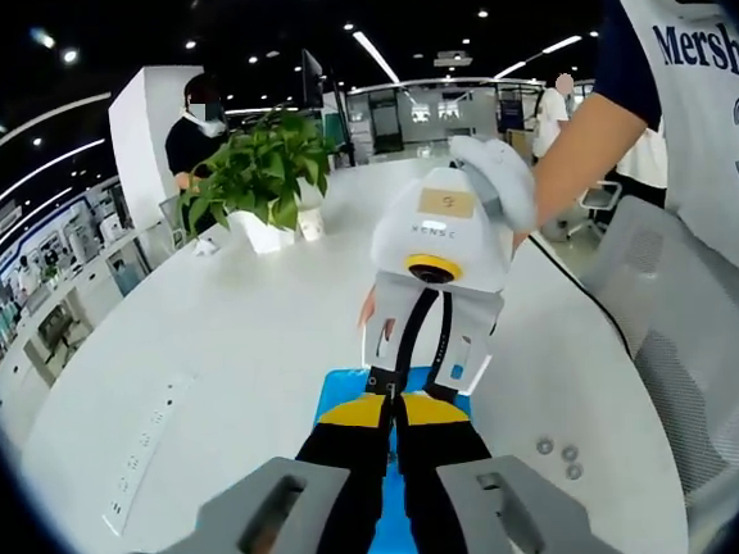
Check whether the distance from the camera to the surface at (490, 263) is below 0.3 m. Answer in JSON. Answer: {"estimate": true}
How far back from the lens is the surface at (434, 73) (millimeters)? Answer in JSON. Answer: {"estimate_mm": 4549}
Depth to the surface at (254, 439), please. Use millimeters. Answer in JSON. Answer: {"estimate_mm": 228}
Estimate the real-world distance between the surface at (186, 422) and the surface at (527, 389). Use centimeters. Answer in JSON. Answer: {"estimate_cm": 39.4}
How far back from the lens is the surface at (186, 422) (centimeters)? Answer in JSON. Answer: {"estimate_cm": 24.4}
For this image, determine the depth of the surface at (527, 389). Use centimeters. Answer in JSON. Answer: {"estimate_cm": 22.2}
